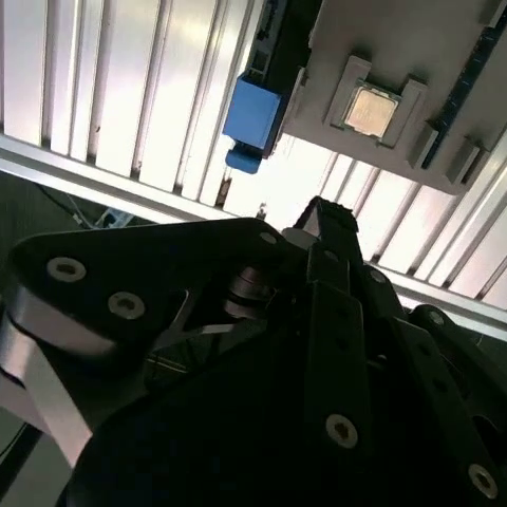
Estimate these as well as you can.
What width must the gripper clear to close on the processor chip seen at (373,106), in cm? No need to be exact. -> About 3 centimeters across.
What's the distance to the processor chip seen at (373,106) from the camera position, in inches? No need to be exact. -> Estimated at 13 inches.
